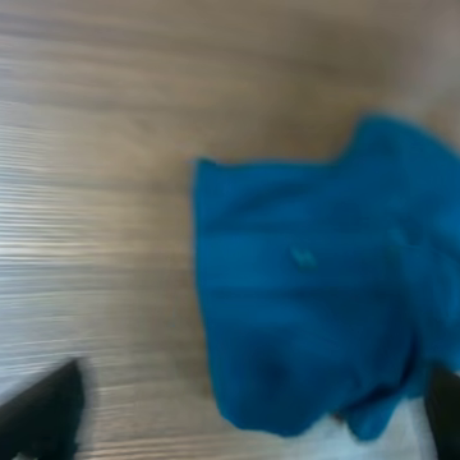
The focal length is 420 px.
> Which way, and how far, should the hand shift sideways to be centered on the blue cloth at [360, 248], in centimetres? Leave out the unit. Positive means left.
-8.1
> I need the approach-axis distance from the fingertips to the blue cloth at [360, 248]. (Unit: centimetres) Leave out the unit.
21.5
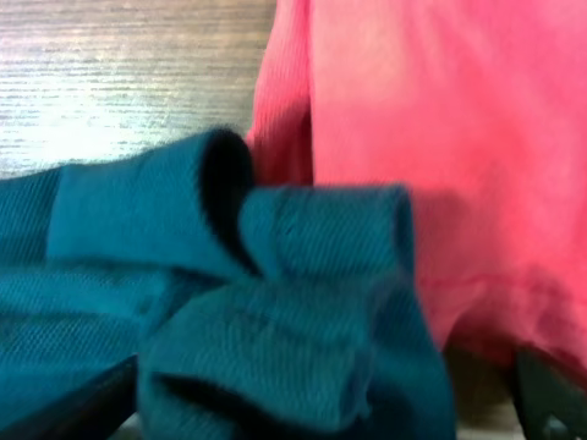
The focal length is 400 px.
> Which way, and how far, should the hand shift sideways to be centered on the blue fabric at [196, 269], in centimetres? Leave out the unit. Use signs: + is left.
+3.2
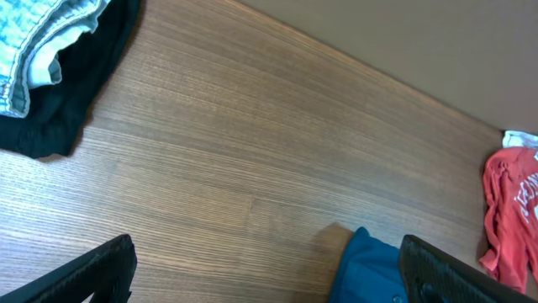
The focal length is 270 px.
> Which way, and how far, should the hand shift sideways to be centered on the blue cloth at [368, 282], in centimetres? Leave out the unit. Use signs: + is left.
-13.1
